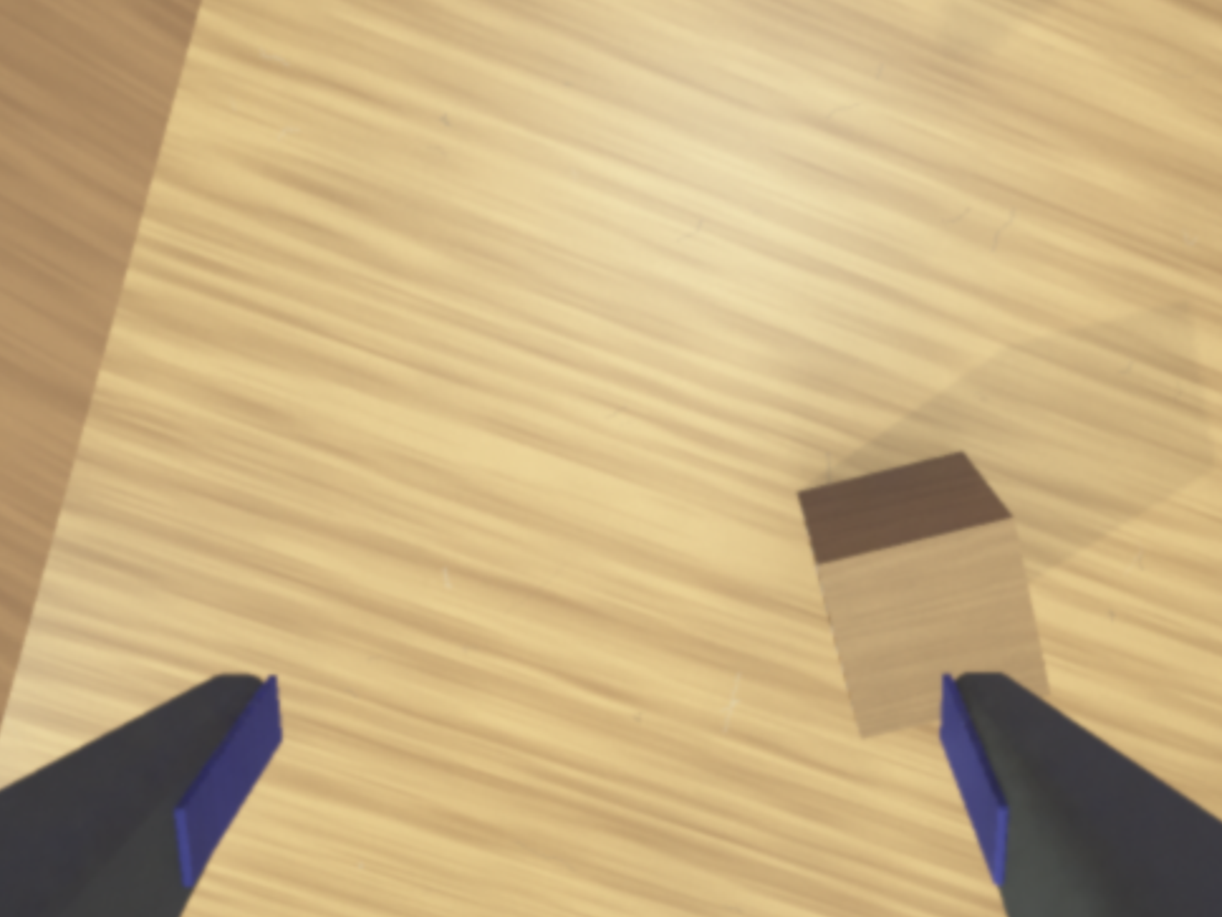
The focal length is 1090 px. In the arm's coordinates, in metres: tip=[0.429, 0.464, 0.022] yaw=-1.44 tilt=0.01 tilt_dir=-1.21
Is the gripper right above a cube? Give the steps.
Cube: pixel (920, 587)
Going straight down, the gripper lands at: (637, 459)
Offset right in the picture: about 0.049 m
Offset up in the picture: about -0.011 m
Picture right, in the arm's axes = (cos(yaw), sin(yaw)) = (cos(-1.44), sin(-1.44)) = (0.130, -0.991)
Picture up, in the arm's axes = (-sin(yaw), cos(yaw)) = (0.991, 0.130)
Move = offset right * picture right + offset up * picture up = 0.049 * (0.130, -0.991) + (-0.011) * (0.991, 0.130) = (-0.005, -0.050) m
Goal = tip + move = (0.429, 0.464) + (-0.005, -0.050) = (0.424, 0.414) m
Length of the move = sqrt((-0.005)^2 + (-0.050)^2) = 0.050 m
Lined up (within 0.02 m)? 0.050 >= 0.02, so no
